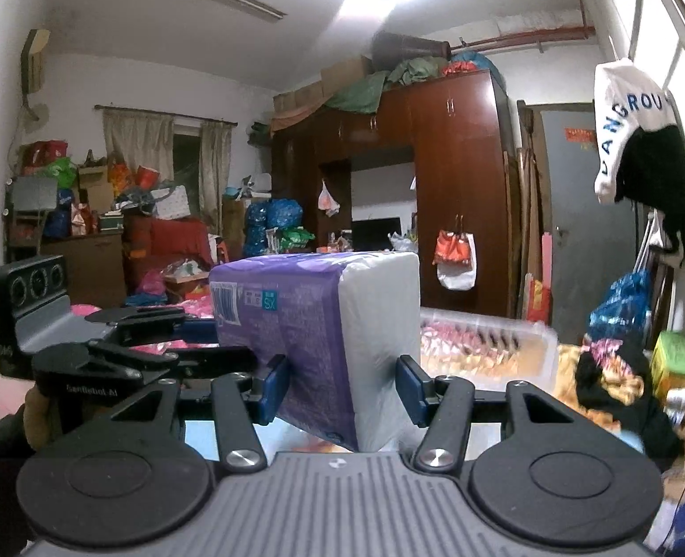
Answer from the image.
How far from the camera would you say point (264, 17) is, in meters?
2.45
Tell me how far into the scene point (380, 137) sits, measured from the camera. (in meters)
2.79
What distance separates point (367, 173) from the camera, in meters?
3.49
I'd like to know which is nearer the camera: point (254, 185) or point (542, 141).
point (542, 141)
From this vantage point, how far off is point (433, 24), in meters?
2.49
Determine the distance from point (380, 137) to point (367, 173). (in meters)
0.71
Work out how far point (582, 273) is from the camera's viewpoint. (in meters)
2.08
